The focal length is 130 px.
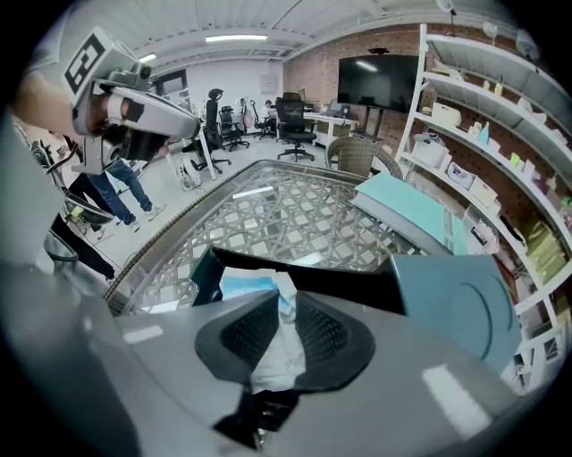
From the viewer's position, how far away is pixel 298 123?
2.013 m

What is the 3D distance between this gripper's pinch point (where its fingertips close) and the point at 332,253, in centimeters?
11.8

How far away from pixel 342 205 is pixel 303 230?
4.56 inches

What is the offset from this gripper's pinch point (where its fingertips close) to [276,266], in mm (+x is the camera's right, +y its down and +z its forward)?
(-5, -12, 23)

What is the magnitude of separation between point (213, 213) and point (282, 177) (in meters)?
0.207

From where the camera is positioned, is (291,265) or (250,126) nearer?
(291,265)

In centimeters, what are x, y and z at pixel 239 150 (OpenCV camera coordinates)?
(-111.8, -172.5, 279.9)

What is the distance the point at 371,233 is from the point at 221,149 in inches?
151.06

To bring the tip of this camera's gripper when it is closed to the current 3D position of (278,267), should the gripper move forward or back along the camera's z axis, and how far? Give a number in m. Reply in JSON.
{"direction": "forward", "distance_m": 0.023}

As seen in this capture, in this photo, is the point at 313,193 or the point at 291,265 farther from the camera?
the point at 313,193

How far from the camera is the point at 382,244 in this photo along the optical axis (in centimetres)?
20.7

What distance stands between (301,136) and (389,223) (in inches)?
82.80

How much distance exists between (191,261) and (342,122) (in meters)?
2.482

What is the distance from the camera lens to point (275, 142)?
3.249 metres

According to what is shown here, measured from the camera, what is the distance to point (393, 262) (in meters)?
0.094

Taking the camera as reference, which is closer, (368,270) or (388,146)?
(368,270)

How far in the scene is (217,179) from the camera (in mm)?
1762

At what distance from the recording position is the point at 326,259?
0.630 ft

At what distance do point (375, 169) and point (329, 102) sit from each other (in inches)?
69.66

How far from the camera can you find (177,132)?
0.324 feet

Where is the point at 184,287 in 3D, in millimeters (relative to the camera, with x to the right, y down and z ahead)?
(-143, 88, 150)

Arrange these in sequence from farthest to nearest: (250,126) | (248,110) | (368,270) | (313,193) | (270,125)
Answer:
(270,125), (250,126), (248,110), (313,193), (368,270)

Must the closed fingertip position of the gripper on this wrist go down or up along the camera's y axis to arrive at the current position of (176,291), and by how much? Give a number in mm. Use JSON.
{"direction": "down", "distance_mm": 40}

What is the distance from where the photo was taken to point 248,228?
232mm

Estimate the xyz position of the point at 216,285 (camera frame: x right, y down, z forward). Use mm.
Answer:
(-83, 70, 138)

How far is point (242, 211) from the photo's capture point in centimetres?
26.1

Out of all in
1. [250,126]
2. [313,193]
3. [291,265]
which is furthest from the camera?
[250,126]
